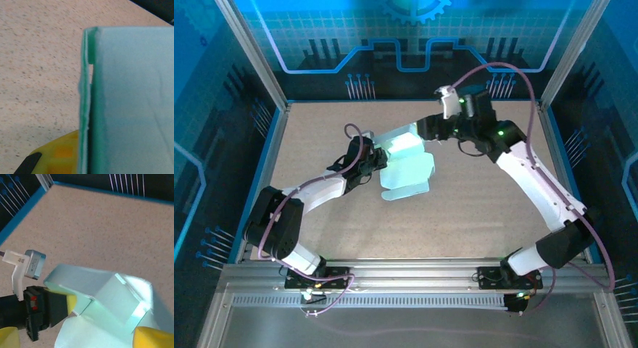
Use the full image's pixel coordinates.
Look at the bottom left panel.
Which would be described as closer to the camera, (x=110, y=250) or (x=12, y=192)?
(x=110, y=250)

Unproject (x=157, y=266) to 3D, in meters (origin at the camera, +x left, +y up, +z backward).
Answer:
(-0.164, -0.012, -0.462)

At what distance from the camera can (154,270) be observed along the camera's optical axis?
45.7 centimetres

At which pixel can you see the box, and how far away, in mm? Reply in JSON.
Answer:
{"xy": [111, 302], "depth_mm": 201}

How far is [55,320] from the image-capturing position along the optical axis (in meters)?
0.303

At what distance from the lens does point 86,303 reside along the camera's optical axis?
35.0cm

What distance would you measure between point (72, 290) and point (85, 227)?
1.266 feet

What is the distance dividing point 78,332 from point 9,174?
0.637 metres

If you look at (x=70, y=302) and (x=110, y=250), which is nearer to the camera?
(x=70, y=302)

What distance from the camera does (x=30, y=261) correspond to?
279 millimetres

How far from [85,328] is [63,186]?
607mm

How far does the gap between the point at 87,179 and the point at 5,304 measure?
1.841 ft

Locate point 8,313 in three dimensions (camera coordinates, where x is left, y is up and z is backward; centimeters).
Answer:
(11.2, -7.5, -26.4)

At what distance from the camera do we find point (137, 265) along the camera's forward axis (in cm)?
47.8

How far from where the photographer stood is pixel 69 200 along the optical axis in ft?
2.280

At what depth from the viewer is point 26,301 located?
268 mm

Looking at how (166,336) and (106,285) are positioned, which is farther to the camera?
(106,285)

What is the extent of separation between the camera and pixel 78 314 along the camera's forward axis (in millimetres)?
355
